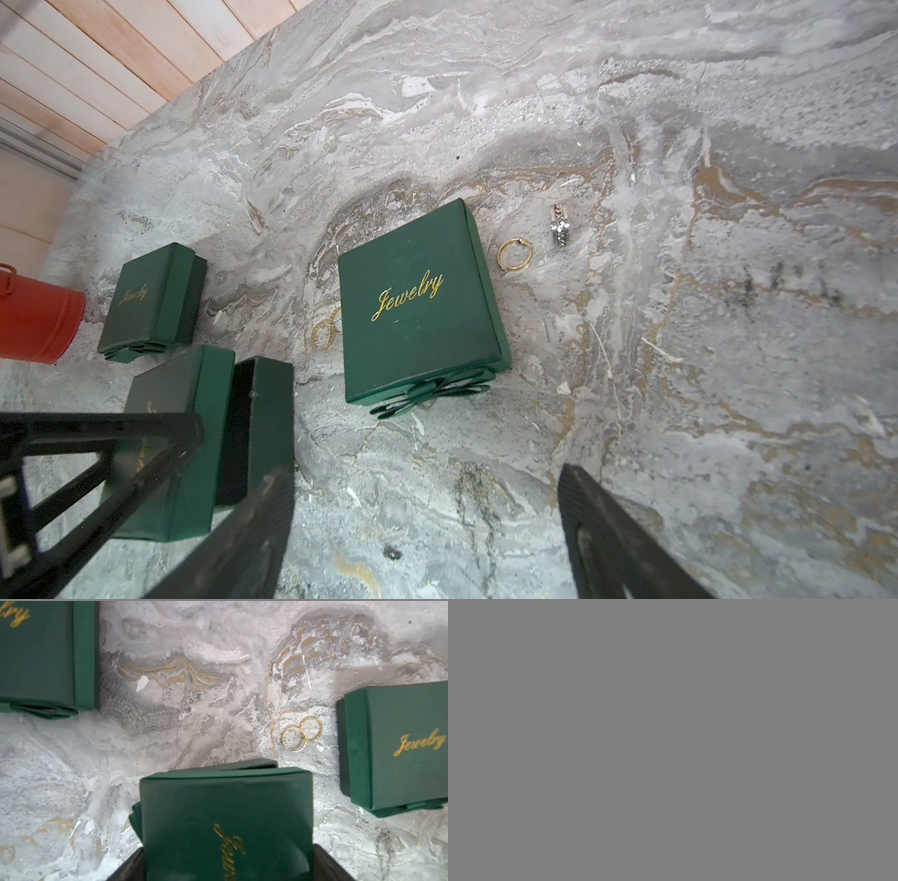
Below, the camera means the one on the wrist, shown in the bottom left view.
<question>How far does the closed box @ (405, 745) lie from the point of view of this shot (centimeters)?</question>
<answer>about 12.6cm</answer>
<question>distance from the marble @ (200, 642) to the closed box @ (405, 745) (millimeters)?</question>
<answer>about 168mm</answer>
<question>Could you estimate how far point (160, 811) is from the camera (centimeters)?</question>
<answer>about 7.9cm</answer>
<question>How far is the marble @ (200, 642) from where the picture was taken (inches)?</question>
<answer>about 5.8in</answer>
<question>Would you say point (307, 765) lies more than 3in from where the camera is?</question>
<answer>yes</answer>
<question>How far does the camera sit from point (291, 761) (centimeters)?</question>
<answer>about 15.5cm</answer>
